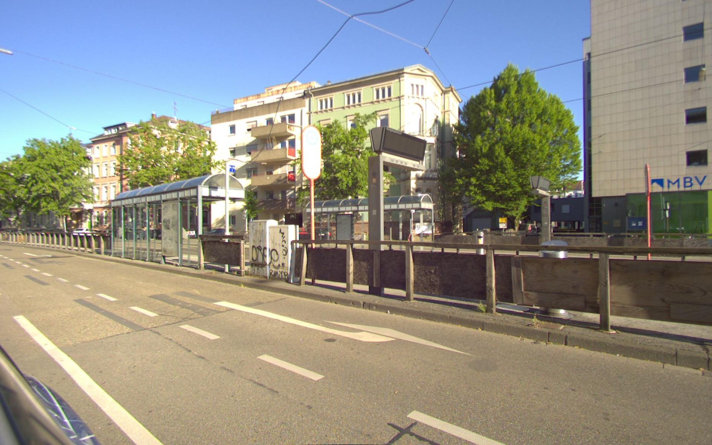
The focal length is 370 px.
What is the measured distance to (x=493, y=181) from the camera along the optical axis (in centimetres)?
2863

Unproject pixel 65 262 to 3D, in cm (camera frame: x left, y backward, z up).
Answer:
(1240, -1609, -174)

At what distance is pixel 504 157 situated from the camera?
28.5 meters

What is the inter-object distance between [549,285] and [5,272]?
16727 millimetres

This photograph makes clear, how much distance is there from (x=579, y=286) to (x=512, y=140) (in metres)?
26.4

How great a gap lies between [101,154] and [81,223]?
12771 mm

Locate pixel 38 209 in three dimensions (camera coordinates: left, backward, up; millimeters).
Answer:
(54138, -64151, 2034)

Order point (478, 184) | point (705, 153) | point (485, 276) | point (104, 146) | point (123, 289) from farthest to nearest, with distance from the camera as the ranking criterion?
point (104, 146), point (705, 153), point (478, 184), point (123, 289), point (485, 276)

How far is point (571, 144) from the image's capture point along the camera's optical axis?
3079cm

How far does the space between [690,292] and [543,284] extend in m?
1.49

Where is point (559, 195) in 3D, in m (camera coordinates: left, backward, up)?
(-18.12, -32.02, 2.17)

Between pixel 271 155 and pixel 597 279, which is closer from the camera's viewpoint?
pixel 597 279

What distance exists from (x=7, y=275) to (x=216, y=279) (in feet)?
26.1

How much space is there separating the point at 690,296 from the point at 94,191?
7299 cm

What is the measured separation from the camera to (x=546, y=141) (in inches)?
1135

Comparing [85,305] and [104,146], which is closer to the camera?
[85,305]

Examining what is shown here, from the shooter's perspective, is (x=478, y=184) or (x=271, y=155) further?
(x=271, y=155)

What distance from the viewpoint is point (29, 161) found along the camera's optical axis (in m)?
53.6

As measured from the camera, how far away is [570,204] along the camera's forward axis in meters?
63.8

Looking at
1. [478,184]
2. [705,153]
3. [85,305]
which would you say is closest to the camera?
[85,305]

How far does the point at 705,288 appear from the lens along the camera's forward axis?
13.2ft

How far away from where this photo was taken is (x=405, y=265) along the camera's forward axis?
21.5 ft

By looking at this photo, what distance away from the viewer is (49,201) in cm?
5460
